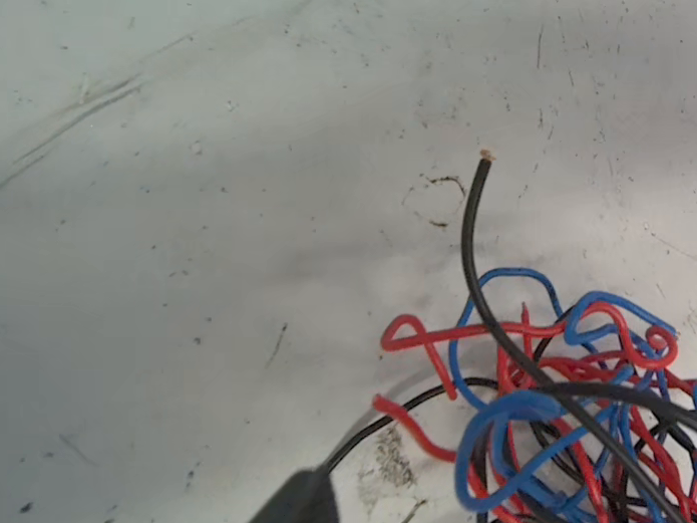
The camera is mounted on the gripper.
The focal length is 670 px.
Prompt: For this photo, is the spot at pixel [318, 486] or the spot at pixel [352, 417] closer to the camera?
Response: The spot at pixel [318, 486]

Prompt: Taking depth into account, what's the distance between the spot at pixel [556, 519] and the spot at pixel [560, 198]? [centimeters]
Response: 11.5 cm

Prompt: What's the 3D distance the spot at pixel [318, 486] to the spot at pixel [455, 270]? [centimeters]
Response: 16.4 cm

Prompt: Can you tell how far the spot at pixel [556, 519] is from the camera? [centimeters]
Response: 21.3 cm

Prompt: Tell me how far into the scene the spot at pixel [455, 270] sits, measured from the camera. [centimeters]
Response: 25.8 cm

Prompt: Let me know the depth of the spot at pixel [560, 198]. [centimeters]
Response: 27.2 cm

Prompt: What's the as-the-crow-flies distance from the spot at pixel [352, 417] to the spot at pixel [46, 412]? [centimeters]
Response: 8.2 cm

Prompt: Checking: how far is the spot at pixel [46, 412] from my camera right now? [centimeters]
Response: 23.1 cm

